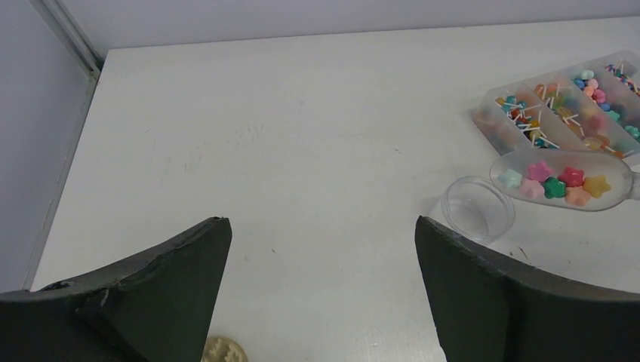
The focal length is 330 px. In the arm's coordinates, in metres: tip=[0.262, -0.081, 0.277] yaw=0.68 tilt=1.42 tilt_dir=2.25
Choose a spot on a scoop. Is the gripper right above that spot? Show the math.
Scoop: at (598, 164)
Where the gripper would land: (316, 317)
Gap right in the picture ≈ 0.263 m
Gap up in the picture ≈ 0.114 m
Picture right, in the arm's axes = (cos(yaw), sin(yaw)) = (cos(0.68), sin(0.68)) = (0.778, 0.629)
Picture up, in the arm's axes = (-sin(yaw), cos(yaw)) = (-0.629, 0.778)
Move = gap right · picture right + gap up · picture up = 0.263 · (0.778, 0.629) + 0.114 · (-0.629, 0.778) = (0.133, 0.254) m
Target = tip + move = (0.262, -0.081) + (0.133, 0.254) = (0.395, 0.173) m
Distance to move = √(0.133² + 0.254²) = 0.287 m
Lined up (within 0.02 m)? 0.287 ≥ 0.02, so no
